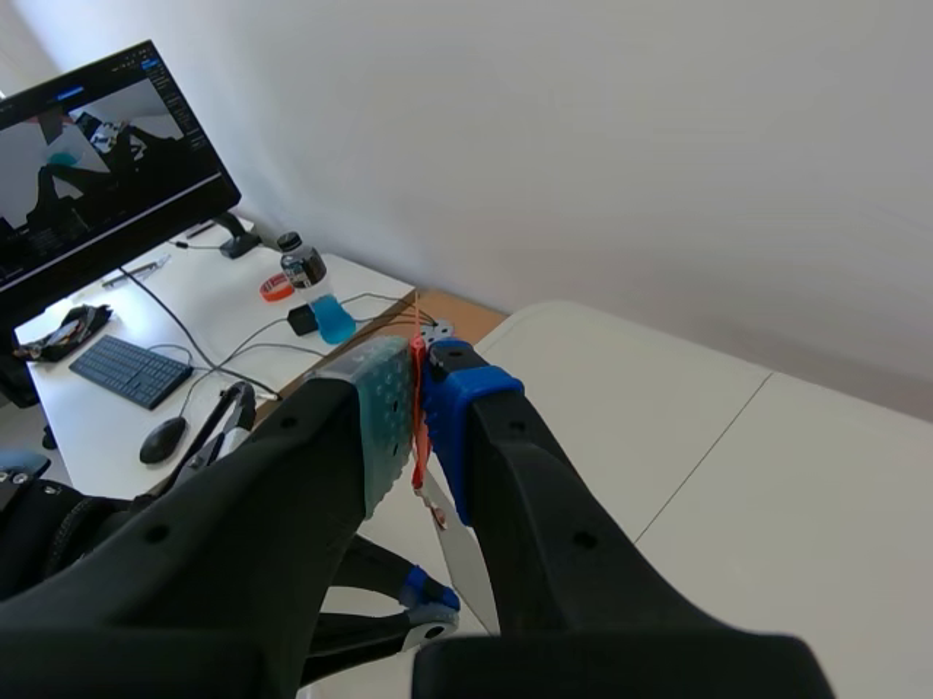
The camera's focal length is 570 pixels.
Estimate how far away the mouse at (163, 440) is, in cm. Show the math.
Actual size ≈ 9.8 cm
Opposite edges: (142, 462), (185, 419)
Apparent size = sqrt((185 - 142)^2 + (462 - 419)^2) = 61 px
Depth = focal length * actual size / apparent size = 570 * 9.8 / 61 = 91.6 cm
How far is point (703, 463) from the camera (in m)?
0.449
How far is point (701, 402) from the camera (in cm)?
49.2
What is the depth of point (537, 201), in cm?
78.9
